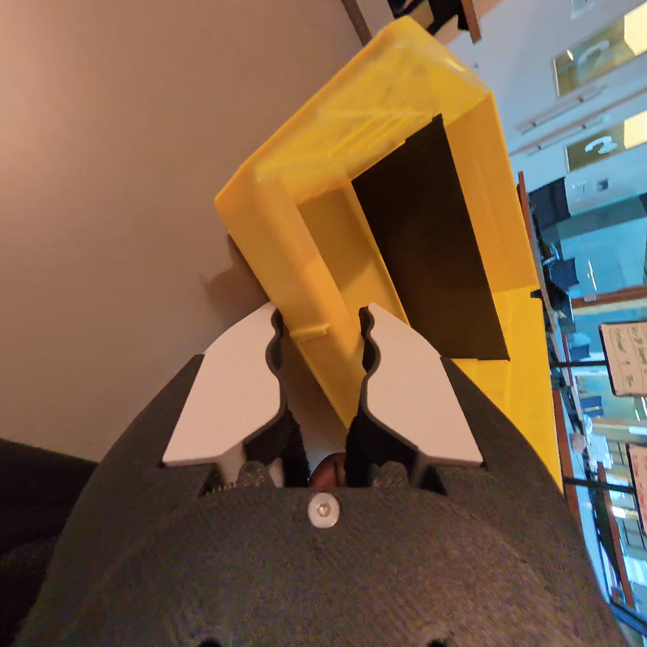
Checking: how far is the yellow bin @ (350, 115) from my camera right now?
Depth: 0.099 metres.
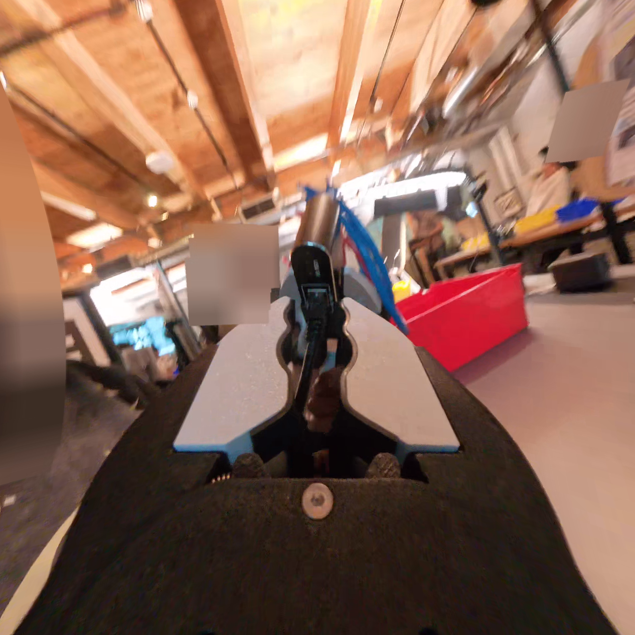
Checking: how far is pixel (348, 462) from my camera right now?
Depth: 0.226 metres.
